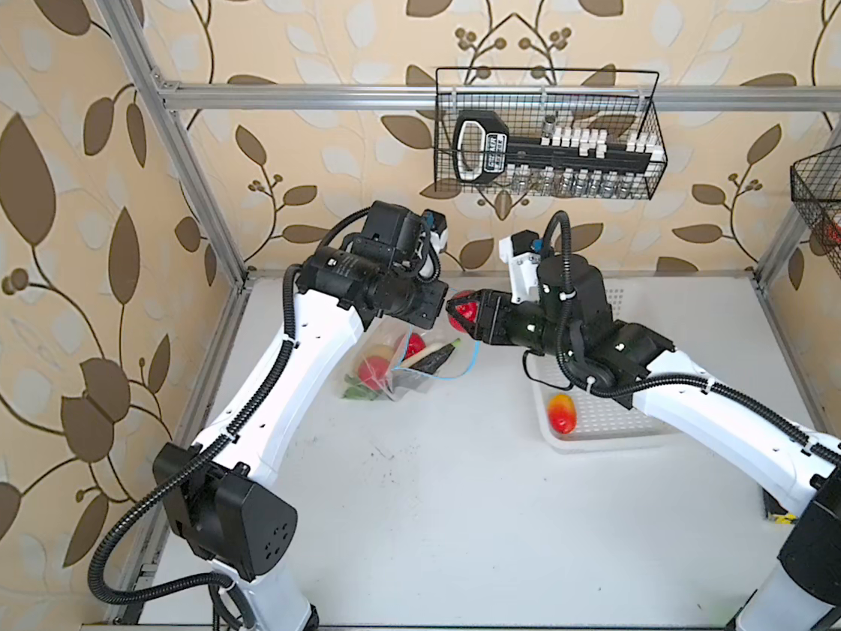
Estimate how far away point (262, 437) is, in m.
0.460
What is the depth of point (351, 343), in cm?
54.5
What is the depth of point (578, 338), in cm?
59.4
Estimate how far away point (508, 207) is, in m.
1.132
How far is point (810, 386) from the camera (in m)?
1.099
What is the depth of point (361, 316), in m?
0.546
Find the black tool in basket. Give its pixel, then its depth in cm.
(563, 162), 84.4 cm
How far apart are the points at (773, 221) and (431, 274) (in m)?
0.838
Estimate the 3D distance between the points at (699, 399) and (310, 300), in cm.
38.1
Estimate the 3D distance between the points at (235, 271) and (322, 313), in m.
0.813
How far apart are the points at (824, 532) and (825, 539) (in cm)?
1.0
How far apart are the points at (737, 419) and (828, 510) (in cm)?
10.3
